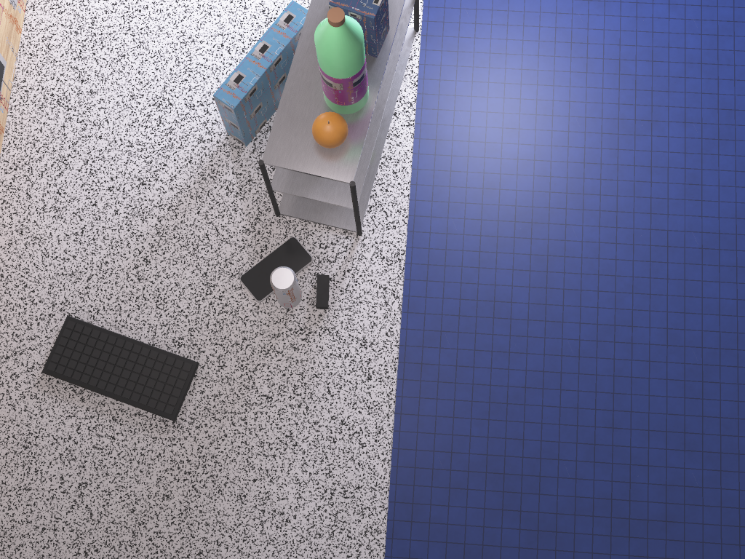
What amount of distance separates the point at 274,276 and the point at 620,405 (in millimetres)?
1164

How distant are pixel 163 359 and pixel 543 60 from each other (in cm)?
153.7

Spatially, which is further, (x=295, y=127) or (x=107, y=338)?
(x=107, y=338)

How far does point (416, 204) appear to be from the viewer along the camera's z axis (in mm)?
3383

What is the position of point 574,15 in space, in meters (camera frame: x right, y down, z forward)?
(0.579, -0.756, 3.531)

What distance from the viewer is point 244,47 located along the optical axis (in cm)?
276.8

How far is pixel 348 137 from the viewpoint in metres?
2.380

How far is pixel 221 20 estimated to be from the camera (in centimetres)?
279.1

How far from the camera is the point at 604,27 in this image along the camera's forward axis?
351.7 centimetres

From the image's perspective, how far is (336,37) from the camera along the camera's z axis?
7.018ft

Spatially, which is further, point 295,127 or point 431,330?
point 431,330

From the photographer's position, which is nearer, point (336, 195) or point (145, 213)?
point (336, 195)

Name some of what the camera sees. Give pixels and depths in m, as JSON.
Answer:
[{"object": "box", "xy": [260, 77], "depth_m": 2.532}, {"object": "block", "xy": [322, 292], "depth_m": 2.577}]

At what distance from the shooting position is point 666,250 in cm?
331.8

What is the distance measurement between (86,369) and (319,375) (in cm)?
48.2

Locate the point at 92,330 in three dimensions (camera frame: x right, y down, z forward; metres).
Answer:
(-0.587, 0.106, 2.575)

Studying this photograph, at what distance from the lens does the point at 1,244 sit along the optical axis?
8.707 feet

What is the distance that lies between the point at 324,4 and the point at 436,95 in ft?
3.435
